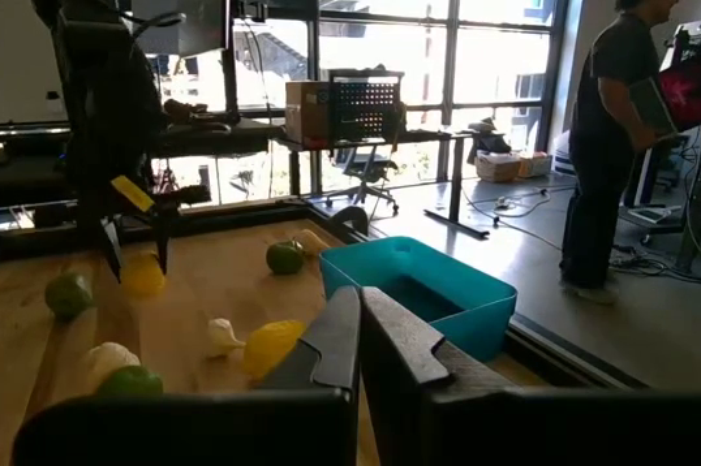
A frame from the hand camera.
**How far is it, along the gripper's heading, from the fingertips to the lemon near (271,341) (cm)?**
approximately 20.5 centimetres

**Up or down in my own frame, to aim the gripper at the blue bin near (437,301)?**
down

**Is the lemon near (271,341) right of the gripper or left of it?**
left

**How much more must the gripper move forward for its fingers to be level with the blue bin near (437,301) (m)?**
approximately 0.326 metres

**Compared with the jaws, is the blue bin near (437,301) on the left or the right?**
right

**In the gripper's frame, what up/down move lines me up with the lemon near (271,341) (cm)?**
15.6 centimetres down

